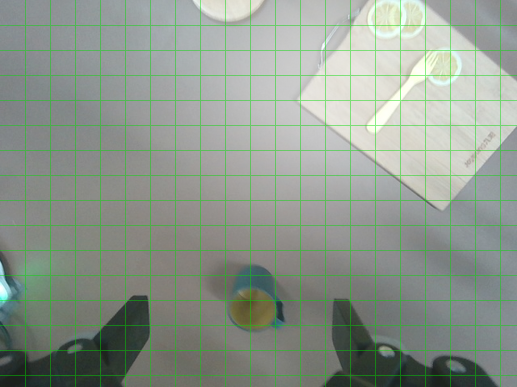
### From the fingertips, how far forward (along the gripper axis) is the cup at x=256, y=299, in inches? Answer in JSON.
{"answer_in": 16.2}

